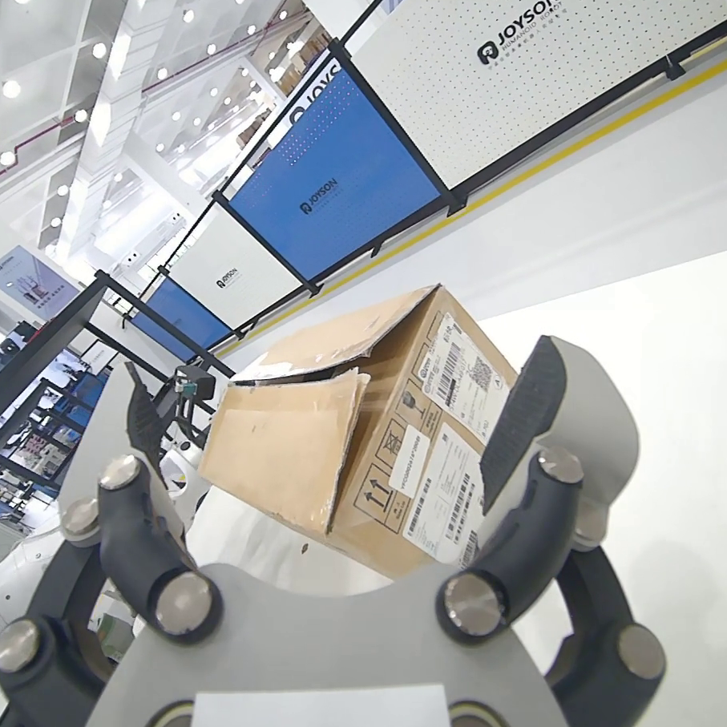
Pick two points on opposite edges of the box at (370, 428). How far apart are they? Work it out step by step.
Physical size ≈ 23.0 cm
Opposite edges: (316, 539), (441, 287)
Apparent size = √((441 − 316)² + (539 − 287)²) = 281 px
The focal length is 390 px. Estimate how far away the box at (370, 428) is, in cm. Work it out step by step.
Distance = focal length × physical size ÷ apparent size = 390 × 23.0 ÷ 281 = 31.9 cm
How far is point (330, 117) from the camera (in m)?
2.30
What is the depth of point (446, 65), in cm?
192.6
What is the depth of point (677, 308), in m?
0.33
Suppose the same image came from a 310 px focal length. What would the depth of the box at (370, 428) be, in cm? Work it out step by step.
Distance = focal length × physical size ÷ apparent size = 310 × 23.0 ÷ 281 = 25.4 cm
